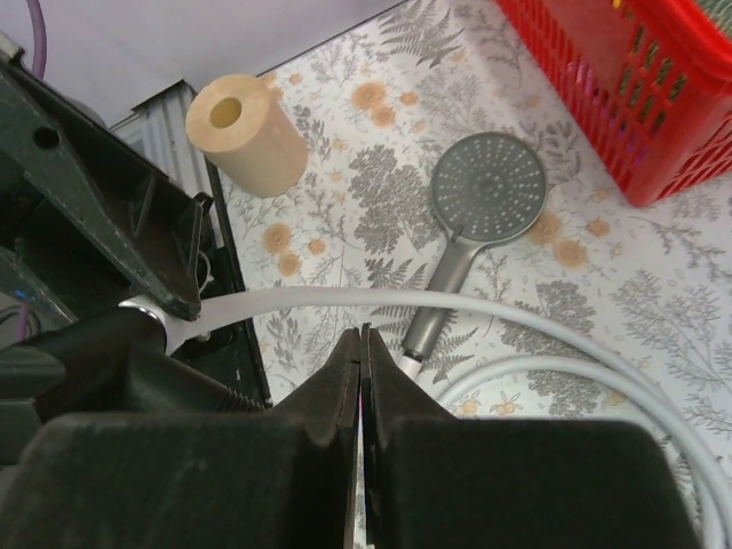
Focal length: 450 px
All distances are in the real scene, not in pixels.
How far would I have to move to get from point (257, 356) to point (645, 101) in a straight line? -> 17 inches
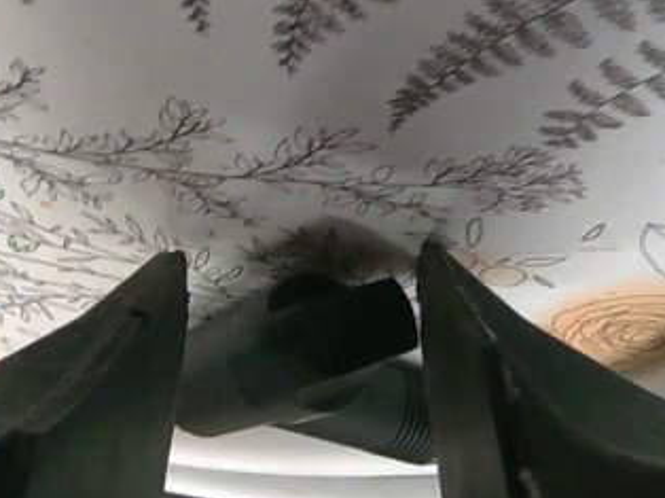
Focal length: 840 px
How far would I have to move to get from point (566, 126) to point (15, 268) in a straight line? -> 5 inches
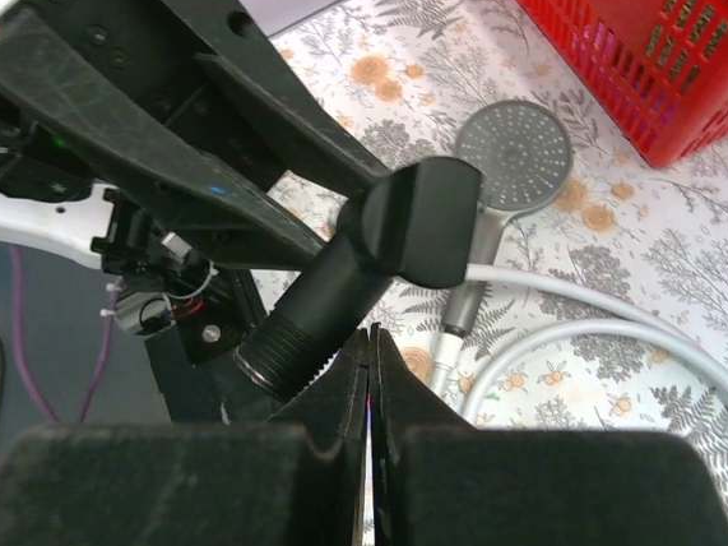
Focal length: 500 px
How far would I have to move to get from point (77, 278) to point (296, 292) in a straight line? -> 23 inches
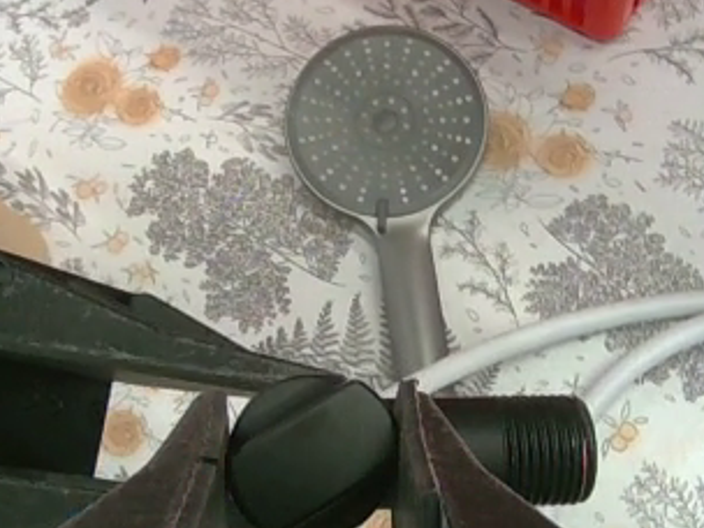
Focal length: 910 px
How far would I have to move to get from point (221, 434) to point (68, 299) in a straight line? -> 3 inches
